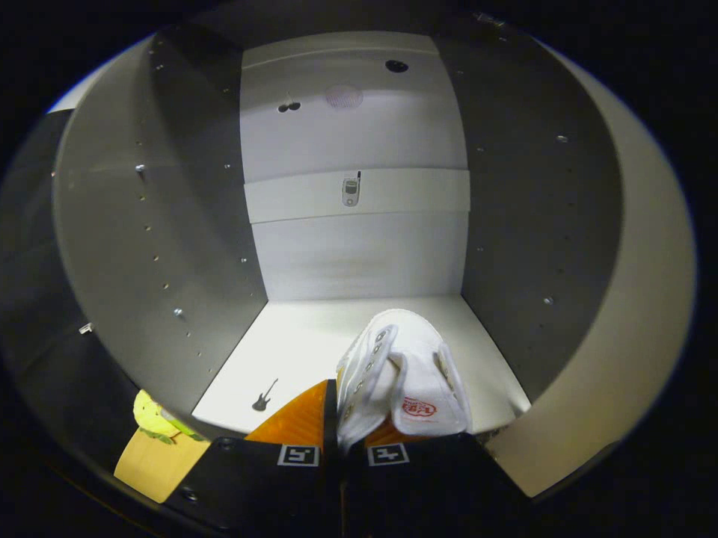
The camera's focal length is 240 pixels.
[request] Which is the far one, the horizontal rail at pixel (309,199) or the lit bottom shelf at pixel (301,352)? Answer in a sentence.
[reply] Between the horizontal rail at pixel (309,199) and the lit bottom shelf at pixel (301,352), the greater distance from the camera belongs to the horizontal rail.
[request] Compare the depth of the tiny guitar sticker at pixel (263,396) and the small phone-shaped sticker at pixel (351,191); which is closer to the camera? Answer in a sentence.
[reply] Between the tiny guitar sticker at pixel (263,396) and the small phone-shaped sticker at pixel (351,191), the one that comes first in depth is the tiny guitar sticker.
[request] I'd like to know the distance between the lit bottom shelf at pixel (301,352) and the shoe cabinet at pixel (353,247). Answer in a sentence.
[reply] The actual distance between the lit bottom shelf at pixel (301,352) and the shoe cabinet at pixel (353,247) is close to 0.196 m.
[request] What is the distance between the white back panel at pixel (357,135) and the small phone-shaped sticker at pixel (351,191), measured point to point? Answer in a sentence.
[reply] The distance of the white back panel at pixel (357,135) from the small phone-shaped sticker at pixel (351,191) is about 0.103 m.
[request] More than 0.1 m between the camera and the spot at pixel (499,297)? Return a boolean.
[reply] True
